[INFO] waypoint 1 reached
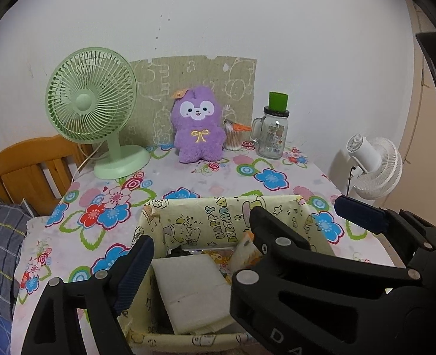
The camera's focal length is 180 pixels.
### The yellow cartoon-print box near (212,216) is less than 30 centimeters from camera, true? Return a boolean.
True

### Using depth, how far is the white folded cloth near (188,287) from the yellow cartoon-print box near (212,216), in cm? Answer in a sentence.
It's about 9.2 centimeters.

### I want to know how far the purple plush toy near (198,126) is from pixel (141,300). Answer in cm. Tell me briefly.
Roughly 41.4 centimeters.

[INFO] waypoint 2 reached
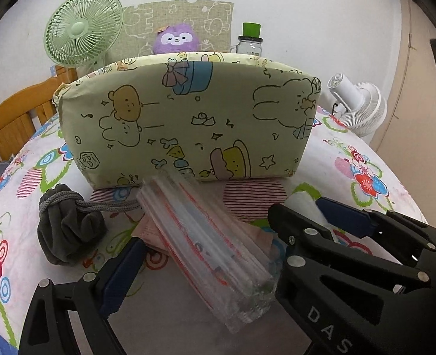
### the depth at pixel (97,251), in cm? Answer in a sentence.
That's 10.7 centimeters.

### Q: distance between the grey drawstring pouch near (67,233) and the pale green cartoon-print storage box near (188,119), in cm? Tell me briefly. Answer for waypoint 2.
approx 11.3 centimeters

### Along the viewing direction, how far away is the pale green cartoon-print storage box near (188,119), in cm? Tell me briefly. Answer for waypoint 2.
Around 11.5 centimeters.

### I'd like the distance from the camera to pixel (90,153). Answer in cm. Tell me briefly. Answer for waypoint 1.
Close to 52.5 centimeters.

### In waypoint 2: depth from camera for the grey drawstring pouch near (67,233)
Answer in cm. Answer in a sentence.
It's 8.6 centimeters away.

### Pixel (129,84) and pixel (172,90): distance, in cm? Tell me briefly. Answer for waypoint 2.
2.7 centimeters or so.

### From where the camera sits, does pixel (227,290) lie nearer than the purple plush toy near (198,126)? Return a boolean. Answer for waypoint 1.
True

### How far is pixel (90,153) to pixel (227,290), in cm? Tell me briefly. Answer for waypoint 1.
62.2 centimeters

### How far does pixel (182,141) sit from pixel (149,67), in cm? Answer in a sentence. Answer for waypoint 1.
I'd say 26.9 centimeters.

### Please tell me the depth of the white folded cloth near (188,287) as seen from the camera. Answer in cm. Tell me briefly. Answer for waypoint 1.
Estimated at 14.8 centimeters.

